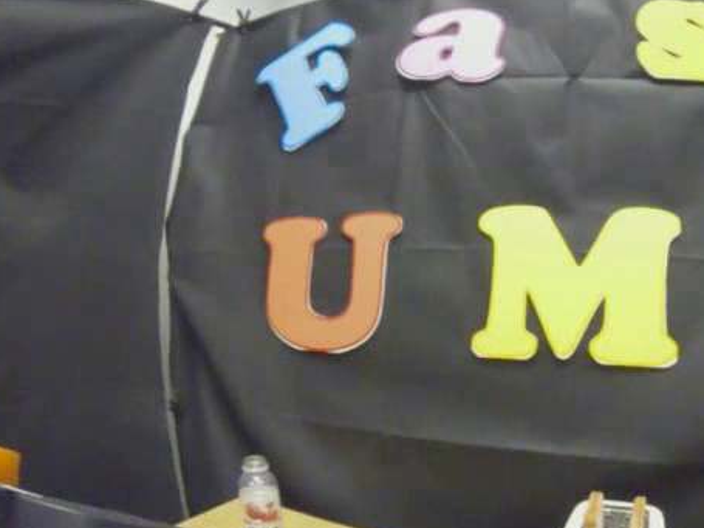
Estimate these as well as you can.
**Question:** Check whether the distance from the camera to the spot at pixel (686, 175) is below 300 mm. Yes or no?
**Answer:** no

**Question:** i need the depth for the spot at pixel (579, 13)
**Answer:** approx. 889 mm

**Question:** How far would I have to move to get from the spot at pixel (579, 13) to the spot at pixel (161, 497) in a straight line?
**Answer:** approx. 1598 mm

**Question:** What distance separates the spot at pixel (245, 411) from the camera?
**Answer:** approx. 1030 mm

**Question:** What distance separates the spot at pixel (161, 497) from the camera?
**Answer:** approx. 1067 mm

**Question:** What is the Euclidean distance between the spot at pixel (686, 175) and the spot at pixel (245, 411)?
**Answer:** approx. 1025 mm

